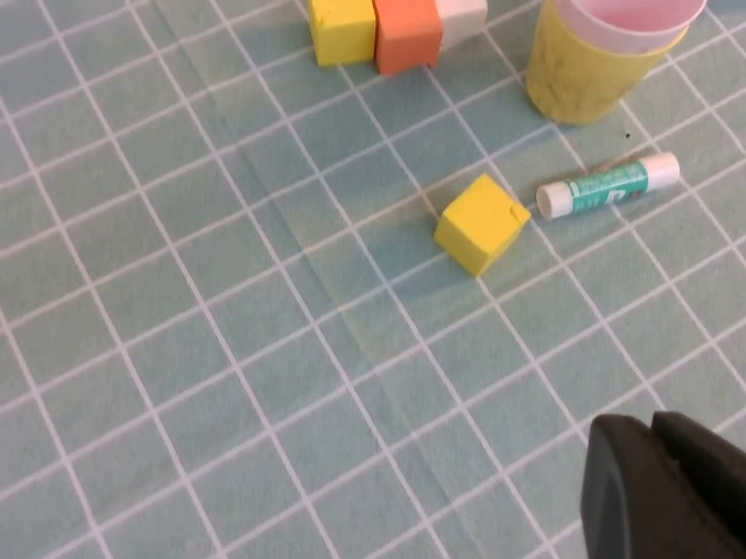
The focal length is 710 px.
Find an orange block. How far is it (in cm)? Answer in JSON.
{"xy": [410, 26], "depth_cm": 41.2}
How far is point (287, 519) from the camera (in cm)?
36.0
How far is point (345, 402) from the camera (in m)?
0.38
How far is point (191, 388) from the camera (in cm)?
37.8
